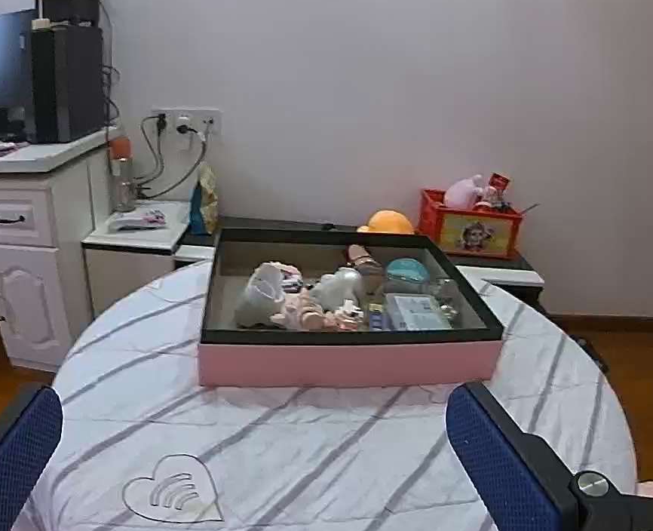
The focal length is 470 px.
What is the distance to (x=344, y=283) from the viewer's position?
48.3 cm

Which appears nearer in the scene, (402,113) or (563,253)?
(402,113)

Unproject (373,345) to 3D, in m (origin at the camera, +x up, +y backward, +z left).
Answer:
(-0.068, -0.395, -0.041)

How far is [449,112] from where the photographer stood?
155.0 centimetres

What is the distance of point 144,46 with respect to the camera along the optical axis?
4.572 feet

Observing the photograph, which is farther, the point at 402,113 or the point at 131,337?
the point at 402,113

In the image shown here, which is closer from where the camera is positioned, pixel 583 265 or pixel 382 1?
pixel 382 1

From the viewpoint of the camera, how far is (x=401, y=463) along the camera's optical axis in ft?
1.08

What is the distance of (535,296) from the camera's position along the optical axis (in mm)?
1424

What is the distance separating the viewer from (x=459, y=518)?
0.28 m

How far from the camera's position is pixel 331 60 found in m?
1.46

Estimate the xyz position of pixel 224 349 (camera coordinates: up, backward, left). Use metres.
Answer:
(-0.070, -0.375, 0.084)

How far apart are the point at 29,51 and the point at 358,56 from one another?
1.06 metres

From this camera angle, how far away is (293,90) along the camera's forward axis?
1.50 m

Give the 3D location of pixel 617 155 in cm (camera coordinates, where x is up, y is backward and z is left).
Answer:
(43.6, -162.6, -123.4)

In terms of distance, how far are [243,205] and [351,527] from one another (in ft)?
4.81

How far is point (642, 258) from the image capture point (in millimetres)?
1813

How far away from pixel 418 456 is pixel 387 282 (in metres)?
0.23

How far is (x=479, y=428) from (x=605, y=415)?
39.1cm

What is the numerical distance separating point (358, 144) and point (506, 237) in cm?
60.4

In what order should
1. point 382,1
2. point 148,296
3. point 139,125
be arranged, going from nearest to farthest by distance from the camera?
point 148,296
point 382,1
point 139,125

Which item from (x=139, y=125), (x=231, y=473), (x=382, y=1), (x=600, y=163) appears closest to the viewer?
(x=231, y=473)

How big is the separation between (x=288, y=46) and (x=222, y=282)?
3.796 ft
